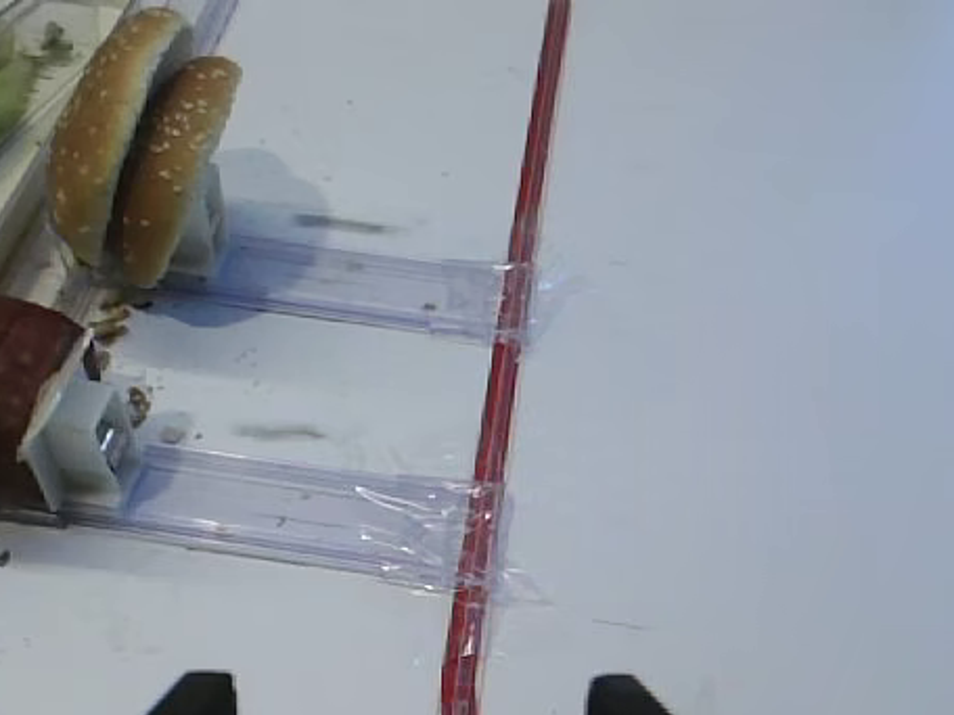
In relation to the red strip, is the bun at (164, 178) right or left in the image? left
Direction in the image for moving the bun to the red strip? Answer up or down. down
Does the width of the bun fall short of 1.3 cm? no
